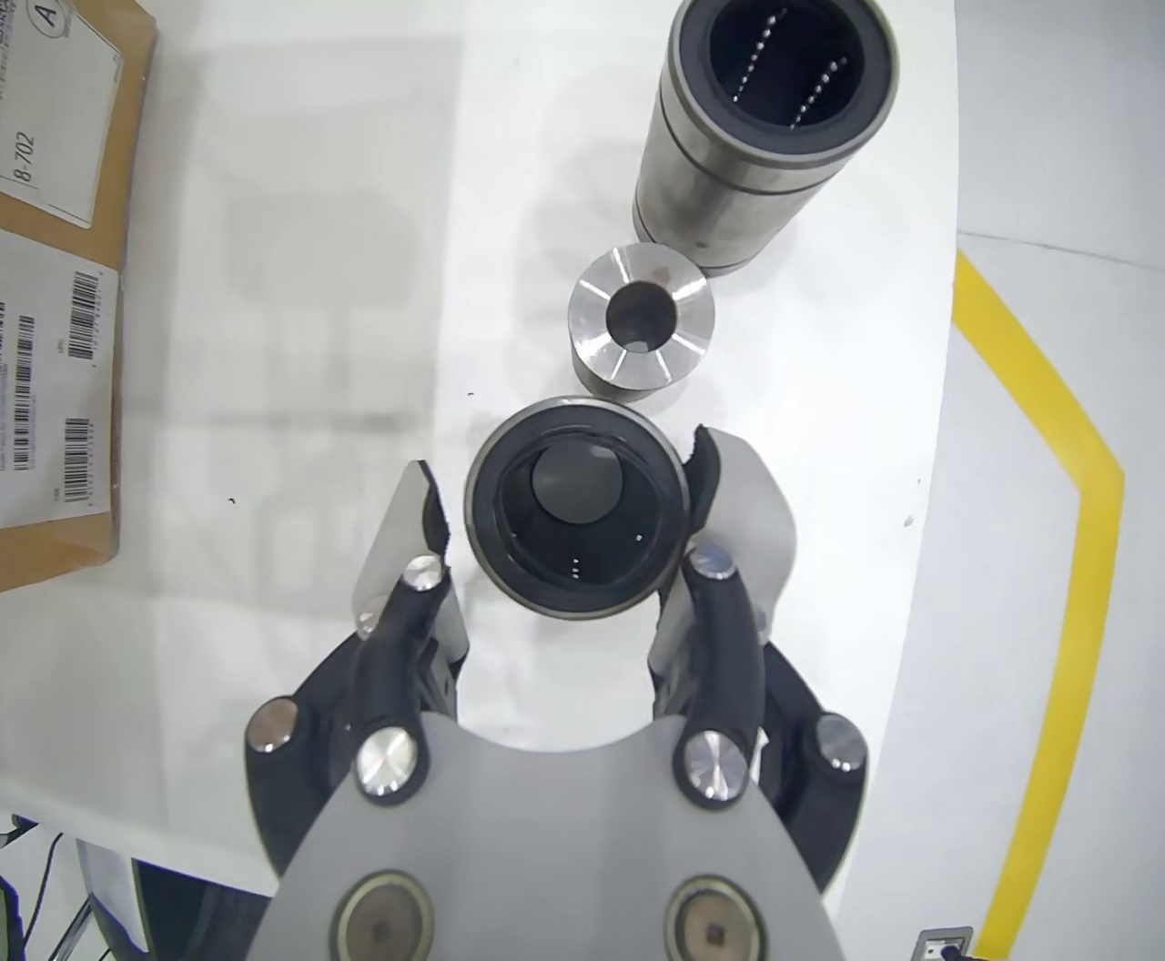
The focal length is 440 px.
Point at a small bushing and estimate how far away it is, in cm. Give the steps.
Location: (640, 320)
Endpoints: (631, 245), (652, 391)
Size in pixels = √((652 - 631)² + (391 - 245)²) = 148 px
Actual size ≈ 3.8 cm
Distance from the camera = focal length × actual size / size in pixels = 440 × 3.8 / 148 = 11.3 cm
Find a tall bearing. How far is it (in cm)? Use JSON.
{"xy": [755, 145], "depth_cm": 8.6}
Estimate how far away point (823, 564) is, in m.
0.160
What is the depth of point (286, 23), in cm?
15.6
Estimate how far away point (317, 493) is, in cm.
17.1
